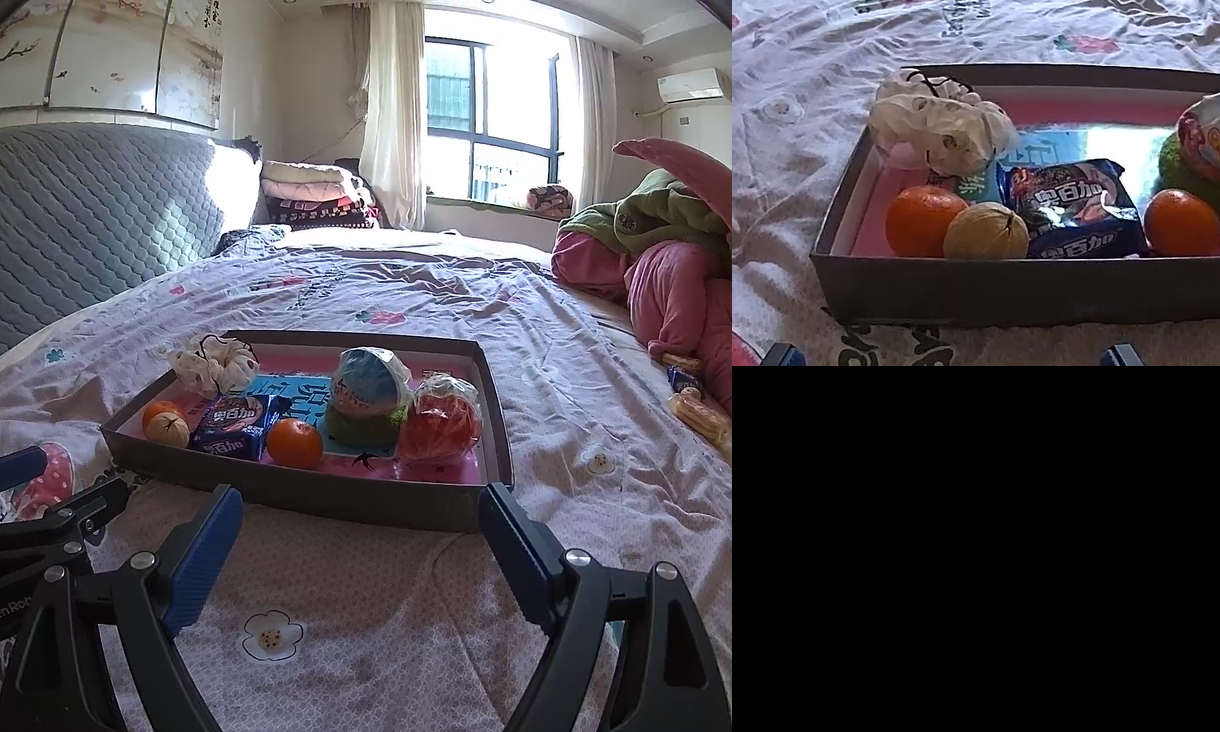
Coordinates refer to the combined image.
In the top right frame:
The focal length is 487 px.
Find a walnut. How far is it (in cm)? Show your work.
Pixel: (986, 231)
Endpoints: (947, 231), (1027, 231)
Span in the image = 1027 - 947 = 80 px
Actual span ≈ 3.1 cm
Distance = focal length · actual span / span in the image = 487 · 3.1 / 80 = 18.9 cm
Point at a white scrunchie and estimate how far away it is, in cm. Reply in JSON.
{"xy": [938, 125], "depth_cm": 25.0}
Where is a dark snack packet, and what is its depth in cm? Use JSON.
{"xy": [1072, 207], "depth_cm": 21.7}
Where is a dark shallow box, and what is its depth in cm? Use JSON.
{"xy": [1091, 290], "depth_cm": 18.5}
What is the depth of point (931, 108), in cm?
25.1
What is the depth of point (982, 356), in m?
0.182
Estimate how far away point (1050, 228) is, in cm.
20.7
